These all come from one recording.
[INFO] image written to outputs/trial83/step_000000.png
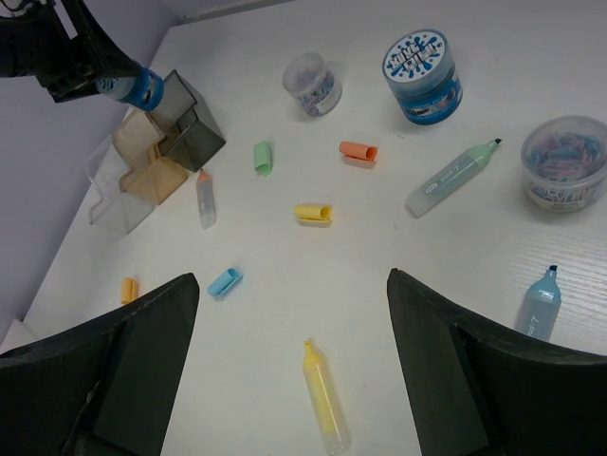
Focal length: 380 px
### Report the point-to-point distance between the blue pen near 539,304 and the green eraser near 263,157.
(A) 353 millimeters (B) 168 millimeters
(A) 353 millimeters

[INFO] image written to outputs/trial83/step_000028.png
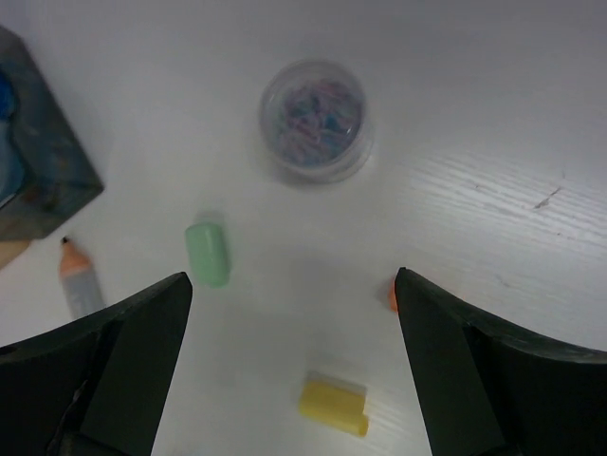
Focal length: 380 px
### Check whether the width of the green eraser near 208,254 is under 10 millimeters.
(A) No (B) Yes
(A) No

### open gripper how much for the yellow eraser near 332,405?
22 millimeters.

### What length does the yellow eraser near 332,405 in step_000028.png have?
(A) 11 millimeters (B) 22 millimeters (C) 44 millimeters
(C) 44 millimeters

